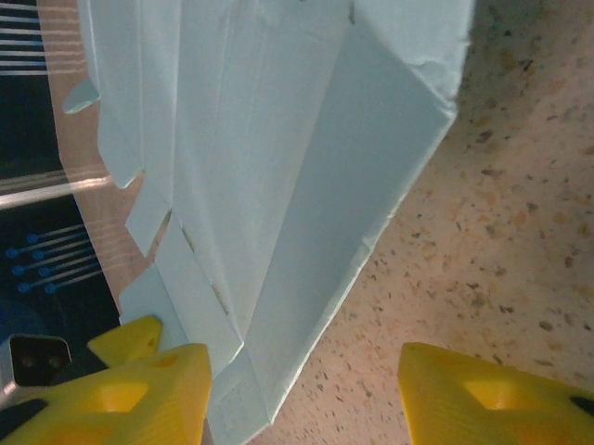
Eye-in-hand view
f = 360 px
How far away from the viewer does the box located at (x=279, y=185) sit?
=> About 0.123 m
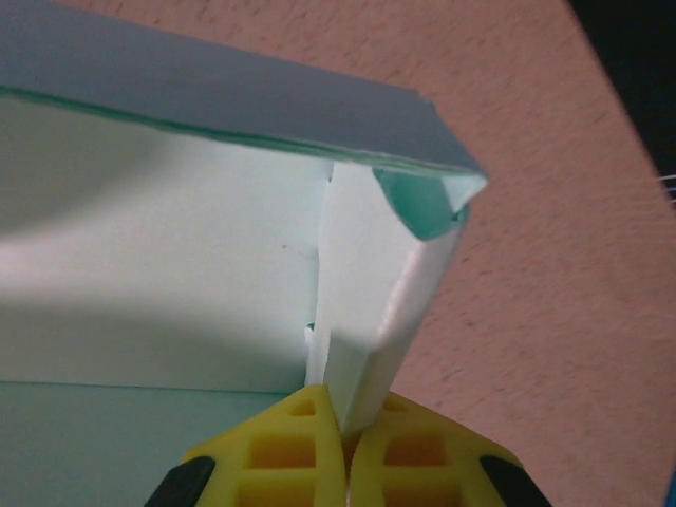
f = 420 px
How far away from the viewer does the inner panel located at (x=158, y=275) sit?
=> About 0.139 m
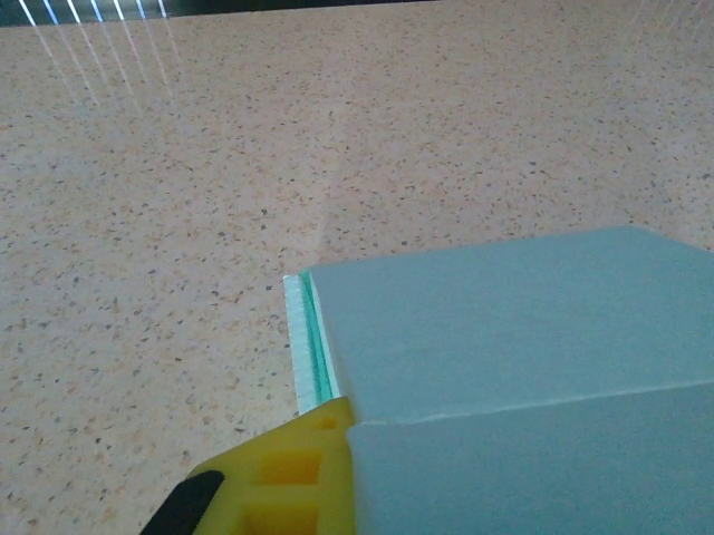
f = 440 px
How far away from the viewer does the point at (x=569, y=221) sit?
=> About 0.244 m
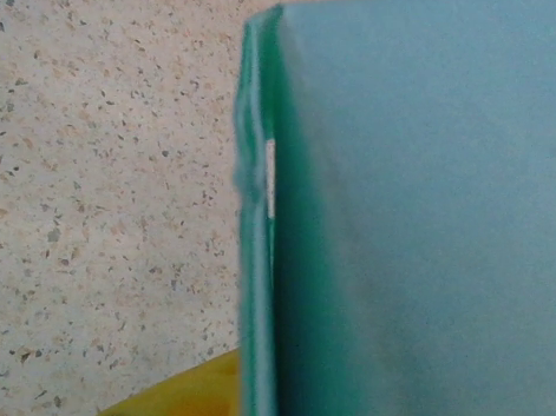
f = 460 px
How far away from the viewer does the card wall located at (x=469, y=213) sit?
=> About 0.064 m
